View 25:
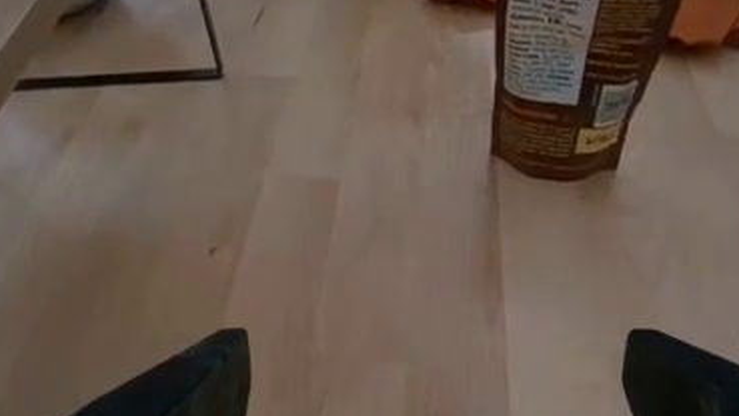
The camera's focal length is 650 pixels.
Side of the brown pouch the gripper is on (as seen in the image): left
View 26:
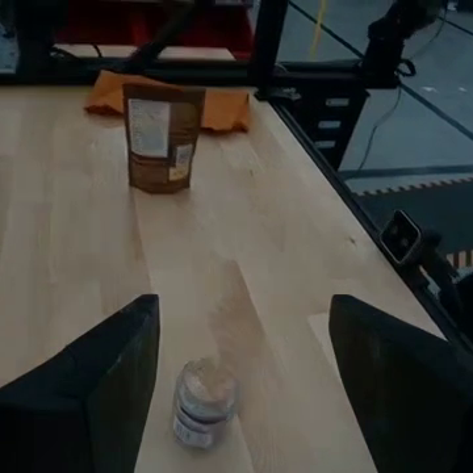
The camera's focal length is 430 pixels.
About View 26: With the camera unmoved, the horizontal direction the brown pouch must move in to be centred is right.
